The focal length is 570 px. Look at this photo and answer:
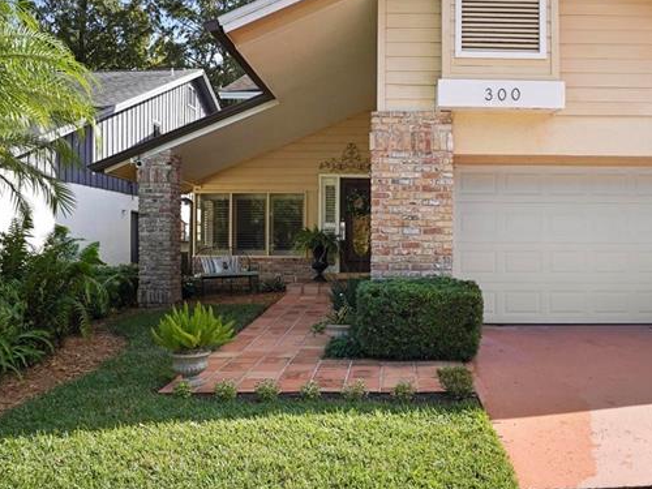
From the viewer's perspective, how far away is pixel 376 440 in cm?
396

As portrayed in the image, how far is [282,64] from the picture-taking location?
893cm

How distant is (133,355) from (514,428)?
457 cm

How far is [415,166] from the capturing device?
23.9 ft

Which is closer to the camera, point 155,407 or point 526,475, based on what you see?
point 526,475

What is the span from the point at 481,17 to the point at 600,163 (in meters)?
3.03

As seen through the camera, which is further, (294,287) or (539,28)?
(294,287)

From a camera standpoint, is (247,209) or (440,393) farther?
(247,209)

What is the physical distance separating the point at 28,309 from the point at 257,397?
3422 mm

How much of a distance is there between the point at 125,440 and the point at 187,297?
832 centimetres

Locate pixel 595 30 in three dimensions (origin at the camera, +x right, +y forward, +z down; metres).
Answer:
(3.62, 7.30, -2.85)

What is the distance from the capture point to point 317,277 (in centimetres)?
1393

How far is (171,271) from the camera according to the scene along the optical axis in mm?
11062

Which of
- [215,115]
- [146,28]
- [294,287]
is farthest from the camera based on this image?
[146,28]

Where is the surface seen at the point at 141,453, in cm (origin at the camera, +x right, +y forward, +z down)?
(-120, 399, 140)

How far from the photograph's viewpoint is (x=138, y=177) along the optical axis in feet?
35.8

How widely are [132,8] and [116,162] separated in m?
20.0

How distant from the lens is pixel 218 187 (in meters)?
14.4

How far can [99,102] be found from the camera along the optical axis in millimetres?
16135

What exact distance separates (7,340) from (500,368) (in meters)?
5.15

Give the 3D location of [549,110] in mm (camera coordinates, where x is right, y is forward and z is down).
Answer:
(2886, 7055, -1717)

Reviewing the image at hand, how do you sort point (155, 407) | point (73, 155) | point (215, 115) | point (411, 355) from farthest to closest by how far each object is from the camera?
point (215, 115), point (73, 155), point (411, 355), point (155, 407)

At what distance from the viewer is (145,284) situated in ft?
36.3
